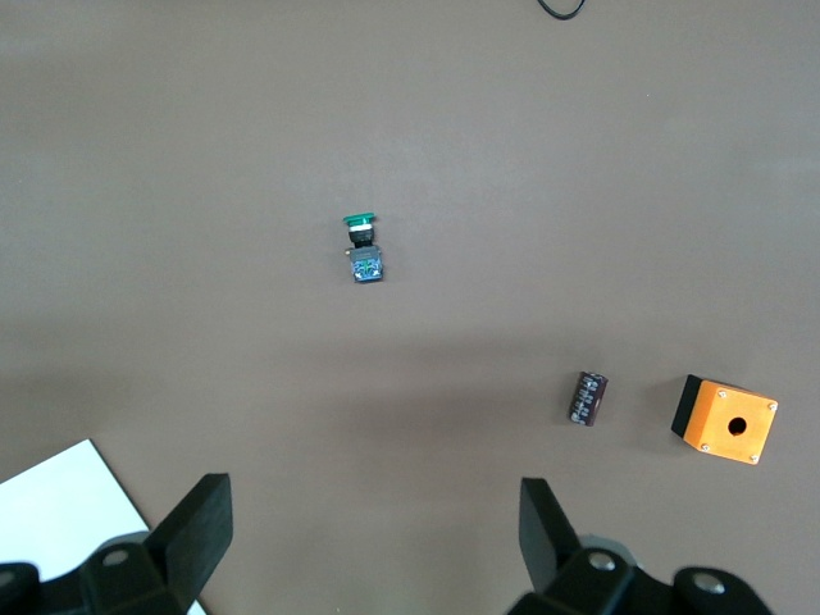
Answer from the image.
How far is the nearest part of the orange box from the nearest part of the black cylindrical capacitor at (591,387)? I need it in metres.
0.100 metres

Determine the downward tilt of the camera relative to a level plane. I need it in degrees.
83 degrees

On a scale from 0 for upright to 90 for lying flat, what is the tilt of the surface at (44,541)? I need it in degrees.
15 degrees

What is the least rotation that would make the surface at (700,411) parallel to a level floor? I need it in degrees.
90 degrees

